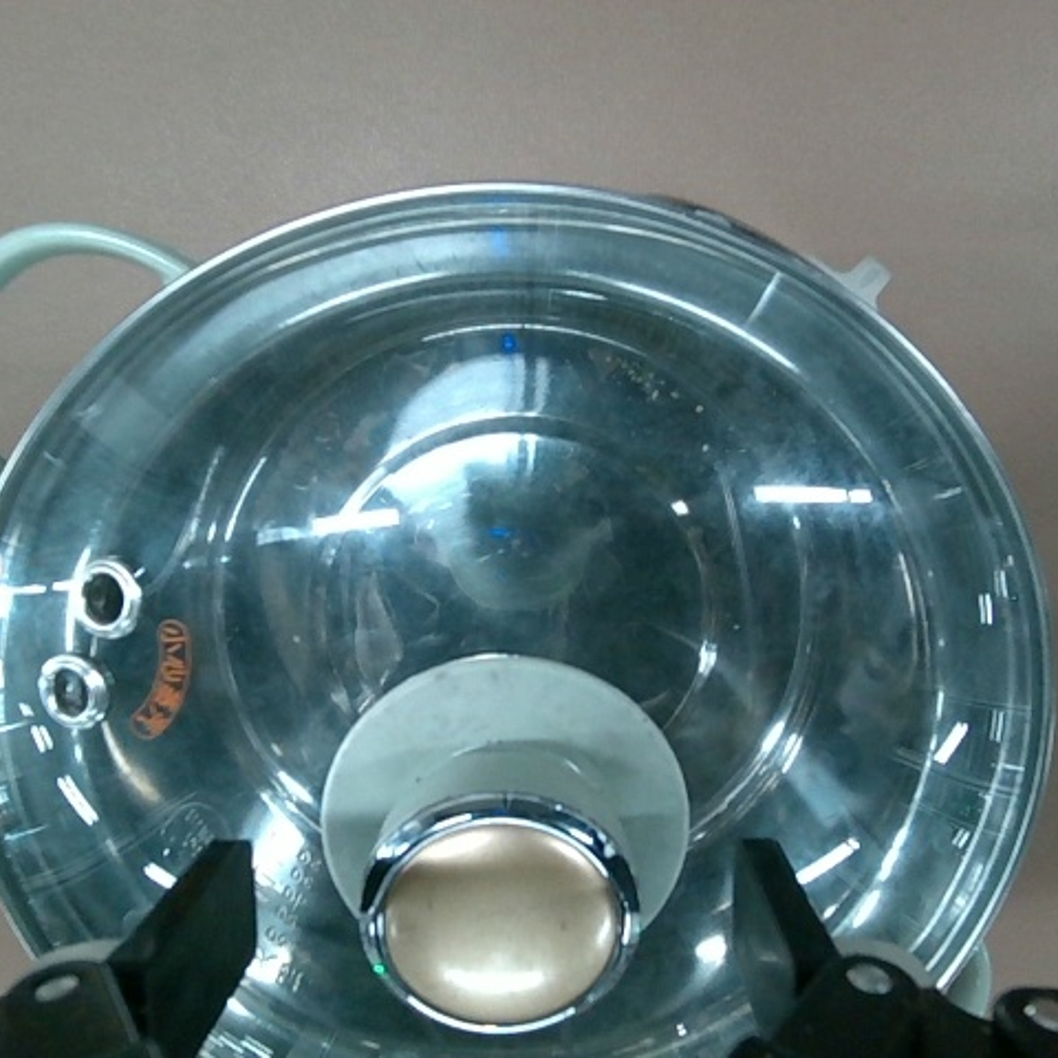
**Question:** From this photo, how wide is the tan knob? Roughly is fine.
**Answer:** 4 cm

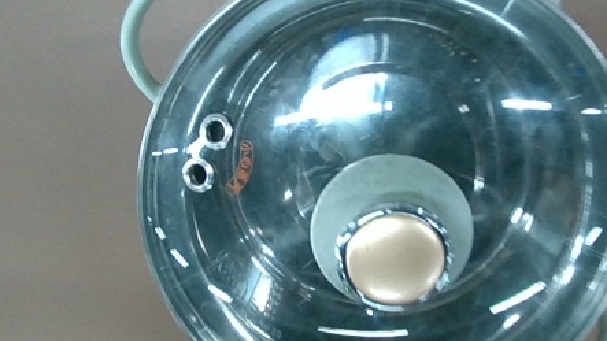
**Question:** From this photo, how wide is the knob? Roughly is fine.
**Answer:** 4 cm

